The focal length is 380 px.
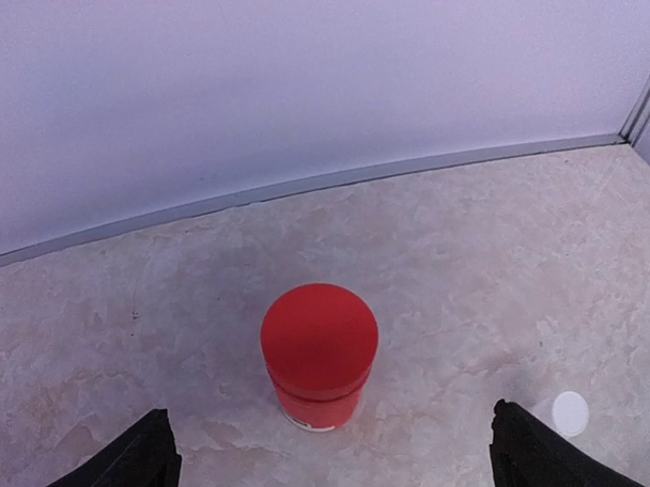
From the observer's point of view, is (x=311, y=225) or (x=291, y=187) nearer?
(x=311, y=225)

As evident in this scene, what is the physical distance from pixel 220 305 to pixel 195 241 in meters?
0.072

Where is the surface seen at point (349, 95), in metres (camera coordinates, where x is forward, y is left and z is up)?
(0.343, -0.023, 0.142)

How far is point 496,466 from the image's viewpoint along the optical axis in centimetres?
8.6

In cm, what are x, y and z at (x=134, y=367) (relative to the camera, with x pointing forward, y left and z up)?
(24.8, 14.3, -9.3)

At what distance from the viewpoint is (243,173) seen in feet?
1.236

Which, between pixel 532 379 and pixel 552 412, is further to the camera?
pixel 532 379

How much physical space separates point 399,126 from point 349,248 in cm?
15.8

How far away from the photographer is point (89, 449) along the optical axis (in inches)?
8.07

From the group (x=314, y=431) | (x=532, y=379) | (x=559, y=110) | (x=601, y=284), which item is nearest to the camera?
(x=314, y=431)

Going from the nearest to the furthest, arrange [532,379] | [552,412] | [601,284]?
[552,412] → [532,379] → [601,284]

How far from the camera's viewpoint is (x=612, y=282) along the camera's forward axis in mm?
304

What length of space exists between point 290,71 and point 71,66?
18.8 cm

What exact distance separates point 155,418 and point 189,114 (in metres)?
0.284

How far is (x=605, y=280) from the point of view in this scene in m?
0.305

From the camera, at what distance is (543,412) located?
18.6 centimetres

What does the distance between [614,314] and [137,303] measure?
1.404ft

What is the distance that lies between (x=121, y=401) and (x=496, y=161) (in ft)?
1.459

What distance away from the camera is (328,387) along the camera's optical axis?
14.5cm

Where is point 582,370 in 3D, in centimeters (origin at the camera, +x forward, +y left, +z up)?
(24.9, -21.2, -10.4)

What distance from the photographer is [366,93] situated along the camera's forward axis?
345 millimetres

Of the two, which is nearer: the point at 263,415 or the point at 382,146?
the point at 263,415

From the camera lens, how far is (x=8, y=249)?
1.085ft
